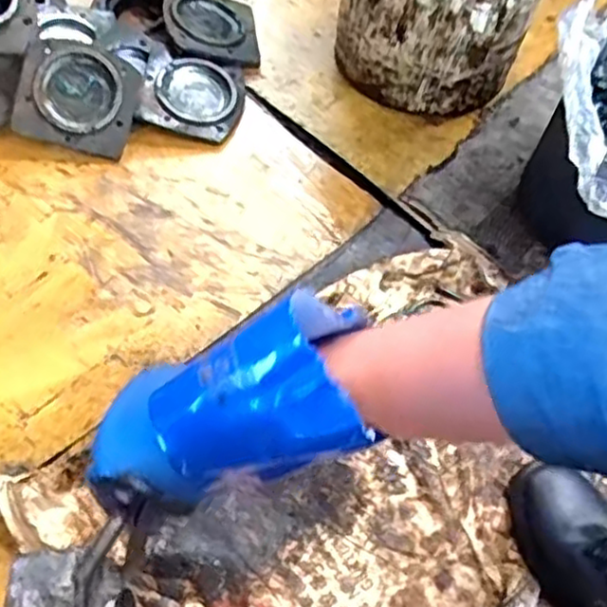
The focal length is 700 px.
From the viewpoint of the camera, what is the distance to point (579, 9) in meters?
0.83

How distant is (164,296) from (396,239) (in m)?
0.31

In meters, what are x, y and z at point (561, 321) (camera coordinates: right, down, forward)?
(0.115, 0.008, 0.317)

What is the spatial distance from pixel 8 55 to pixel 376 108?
1.721 ft

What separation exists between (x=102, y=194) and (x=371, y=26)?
0.43 metres

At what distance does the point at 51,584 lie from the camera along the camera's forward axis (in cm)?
52.4

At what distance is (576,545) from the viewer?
68.3 centimetres

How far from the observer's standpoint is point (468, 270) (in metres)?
0.88

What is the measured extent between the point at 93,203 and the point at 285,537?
0.52m

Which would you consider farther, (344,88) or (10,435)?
(344,88)

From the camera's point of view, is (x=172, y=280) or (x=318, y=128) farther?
(x=318, y=128)

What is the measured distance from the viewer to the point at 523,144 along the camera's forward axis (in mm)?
999

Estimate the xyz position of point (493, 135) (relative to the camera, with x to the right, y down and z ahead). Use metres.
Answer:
(0.268, -0.237, 1.007)

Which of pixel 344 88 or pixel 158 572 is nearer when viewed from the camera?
pixel 158 572

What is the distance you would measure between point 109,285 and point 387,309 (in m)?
0.35

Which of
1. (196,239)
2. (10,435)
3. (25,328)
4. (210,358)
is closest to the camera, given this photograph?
(210,358)

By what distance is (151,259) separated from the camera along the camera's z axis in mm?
899

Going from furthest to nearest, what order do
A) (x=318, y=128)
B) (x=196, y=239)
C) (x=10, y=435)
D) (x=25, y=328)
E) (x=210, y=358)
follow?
(x=318, y=128) > (x=196, y=239) > (x=25, y=328) > (x=10, y=435) > (x=210, y=358)

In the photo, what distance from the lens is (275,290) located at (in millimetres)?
885

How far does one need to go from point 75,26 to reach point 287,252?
502 mm

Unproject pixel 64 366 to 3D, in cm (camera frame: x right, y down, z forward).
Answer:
(-27.9, 7.3, 81.0)

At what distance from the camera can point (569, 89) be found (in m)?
0.80

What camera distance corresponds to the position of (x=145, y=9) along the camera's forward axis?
114.7 centimetres
